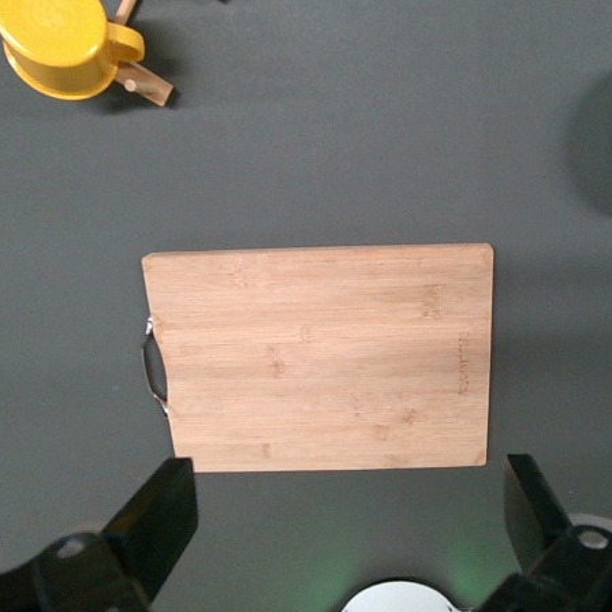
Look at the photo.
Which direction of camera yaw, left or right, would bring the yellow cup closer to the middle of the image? left
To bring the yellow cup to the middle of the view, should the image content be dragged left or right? right
